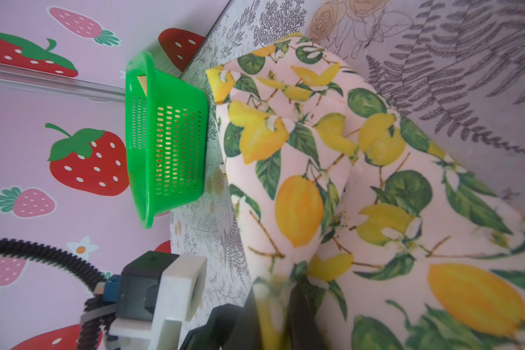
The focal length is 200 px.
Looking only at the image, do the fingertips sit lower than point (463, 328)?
no
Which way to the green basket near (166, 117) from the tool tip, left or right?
left
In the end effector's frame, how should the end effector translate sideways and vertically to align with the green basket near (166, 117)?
0.168 m to the left, then 0.024 m up
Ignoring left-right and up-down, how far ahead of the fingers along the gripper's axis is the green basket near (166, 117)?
0.234 m
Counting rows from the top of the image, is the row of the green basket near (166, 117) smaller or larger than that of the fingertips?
smaller
